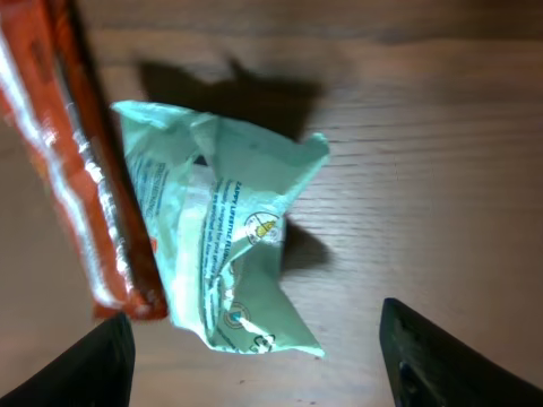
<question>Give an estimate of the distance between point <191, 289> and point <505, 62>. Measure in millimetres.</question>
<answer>130 millimetres</answer>
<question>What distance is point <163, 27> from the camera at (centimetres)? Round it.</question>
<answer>13 centimetres</answer>
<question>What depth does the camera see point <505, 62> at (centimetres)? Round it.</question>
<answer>12 centimetres</answer>
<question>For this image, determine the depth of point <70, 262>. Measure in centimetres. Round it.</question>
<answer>22 centimetres</answer>
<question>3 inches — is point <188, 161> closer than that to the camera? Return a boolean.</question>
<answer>false</answer>
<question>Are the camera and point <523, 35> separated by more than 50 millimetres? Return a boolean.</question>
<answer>true</answer>
